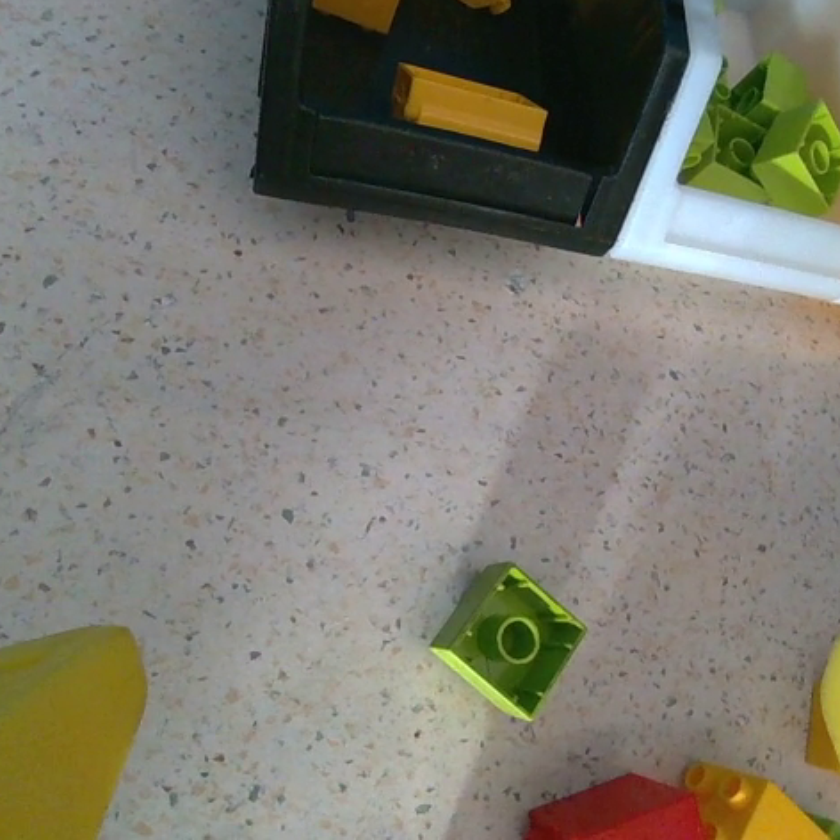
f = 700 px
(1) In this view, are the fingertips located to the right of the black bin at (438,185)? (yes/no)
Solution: yes
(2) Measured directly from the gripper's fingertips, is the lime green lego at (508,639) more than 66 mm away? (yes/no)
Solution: yes
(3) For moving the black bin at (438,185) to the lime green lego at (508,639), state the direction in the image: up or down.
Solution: down
